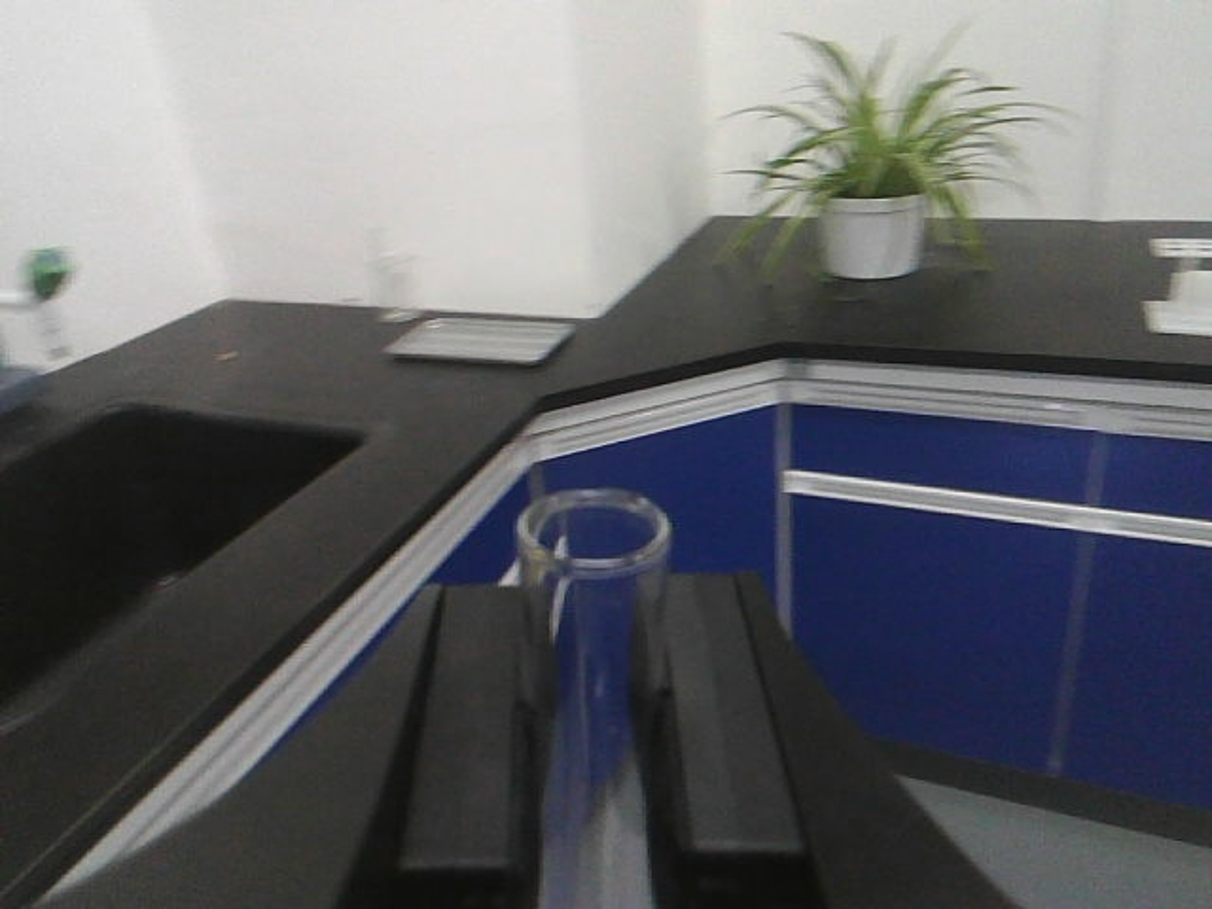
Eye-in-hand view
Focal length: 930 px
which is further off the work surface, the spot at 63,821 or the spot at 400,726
the spot at 400,726
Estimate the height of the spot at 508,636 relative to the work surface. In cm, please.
37.8 cm
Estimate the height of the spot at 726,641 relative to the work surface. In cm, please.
37.8 cm
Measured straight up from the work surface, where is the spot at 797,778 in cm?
38.1 cm
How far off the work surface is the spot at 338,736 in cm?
38.3 cm
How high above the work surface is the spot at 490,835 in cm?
38.1 cm
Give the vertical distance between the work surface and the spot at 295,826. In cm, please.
38.7 cm
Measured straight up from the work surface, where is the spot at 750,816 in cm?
38.1 cm
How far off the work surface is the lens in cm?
44.1 cm
